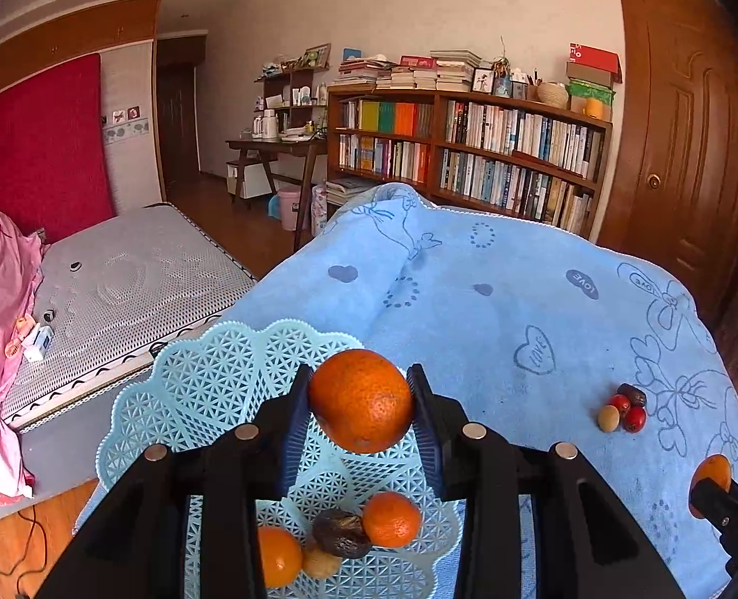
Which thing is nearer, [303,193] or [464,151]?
[464,151]

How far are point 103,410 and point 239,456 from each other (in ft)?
3.072

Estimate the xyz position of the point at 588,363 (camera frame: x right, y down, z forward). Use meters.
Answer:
(0.271, 0.080, 0.307)

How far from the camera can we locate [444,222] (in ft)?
1.852

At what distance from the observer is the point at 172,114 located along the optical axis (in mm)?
3784

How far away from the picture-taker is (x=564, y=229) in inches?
44.36

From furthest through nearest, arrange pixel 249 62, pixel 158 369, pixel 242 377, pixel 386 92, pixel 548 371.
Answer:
pixel 249 62
pixel 386 92
pixel 548 371
pixel 242 377
pixel 158 369

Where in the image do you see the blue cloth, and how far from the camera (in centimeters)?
(513,318), 36.6 centimeters

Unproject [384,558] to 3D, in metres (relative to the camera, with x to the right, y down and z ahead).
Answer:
(0.012, 0.168, 0.150)

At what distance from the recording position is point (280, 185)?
2846 mm

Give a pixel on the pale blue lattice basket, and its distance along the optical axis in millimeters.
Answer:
(200, 389), 180 millimeters

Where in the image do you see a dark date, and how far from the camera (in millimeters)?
[342, 533], 144 millimeters

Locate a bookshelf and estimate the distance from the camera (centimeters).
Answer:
[463, 142], 132.5 centimeters

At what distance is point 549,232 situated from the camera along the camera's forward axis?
1.796 feet

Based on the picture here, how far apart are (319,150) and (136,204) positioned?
2253mm

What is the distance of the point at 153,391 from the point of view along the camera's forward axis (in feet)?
0.500

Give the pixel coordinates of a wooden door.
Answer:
[685,157]

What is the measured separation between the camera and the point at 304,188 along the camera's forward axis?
1960 millimetres

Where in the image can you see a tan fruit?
(320,564)

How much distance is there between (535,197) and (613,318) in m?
1.014

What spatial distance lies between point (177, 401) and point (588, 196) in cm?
140.6

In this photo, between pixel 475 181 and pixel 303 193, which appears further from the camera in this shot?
pixel 303 193

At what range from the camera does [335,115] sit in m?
1.764
